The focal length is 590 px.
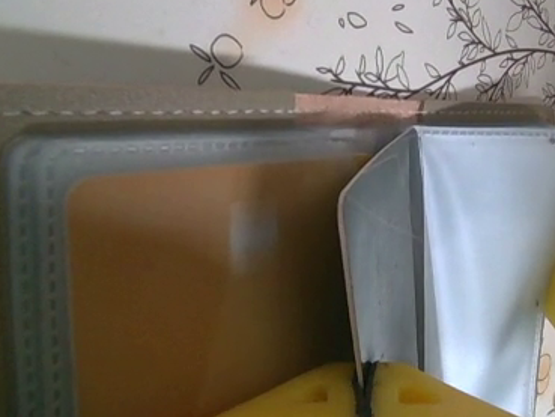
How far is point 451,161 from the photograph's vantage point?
0.126 m

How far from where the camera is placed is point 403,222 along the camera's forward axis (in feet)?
0.400

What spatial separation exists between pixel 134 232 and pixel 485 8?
103mm

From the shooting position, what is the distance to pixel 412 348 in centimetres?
12.7

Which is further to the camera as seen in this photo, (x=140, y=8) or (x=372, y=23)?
(x=372, y=23)

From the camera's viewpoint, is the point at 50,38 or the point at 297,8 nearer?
the point at 50,38

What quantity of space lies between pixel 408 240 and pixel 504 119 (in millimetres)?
50

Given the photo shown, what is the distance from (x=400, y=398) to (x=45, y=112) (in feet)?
0.201

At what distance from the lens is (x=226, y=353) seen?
0.100m

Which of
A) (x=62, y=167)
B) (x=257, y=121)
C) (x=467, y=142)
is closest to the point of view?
(x=62, y=167)

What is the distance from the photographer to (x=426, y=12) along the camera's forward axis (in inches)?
4.96

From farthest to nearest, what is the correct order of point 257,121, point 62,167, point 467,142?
point 467,142 > point 257,121 > point 62,167

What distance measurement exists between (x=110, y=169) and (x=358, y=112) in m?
0.053

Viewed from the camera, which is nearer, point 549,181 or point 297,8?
point 297,8

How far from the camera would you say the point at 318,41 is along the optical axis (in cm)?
10.9

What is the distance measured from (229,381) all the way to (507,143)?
0.264 ft

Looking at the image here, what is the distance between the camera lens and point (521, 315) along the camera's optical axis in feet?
0.477

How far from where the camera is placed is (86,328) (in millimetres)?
85

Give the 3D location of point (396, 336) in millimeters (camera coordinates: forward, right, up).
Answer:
(120, 25, -26)

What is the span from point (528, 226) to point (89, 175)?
0.341 ft

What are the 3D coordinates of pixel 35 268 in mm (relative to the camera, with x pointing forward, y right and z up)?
(80, -31, -8)

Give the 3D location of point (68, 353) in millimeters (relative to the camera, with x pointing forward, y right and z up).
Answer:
(84, -28, -19)

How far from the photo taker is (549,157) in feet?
0.443
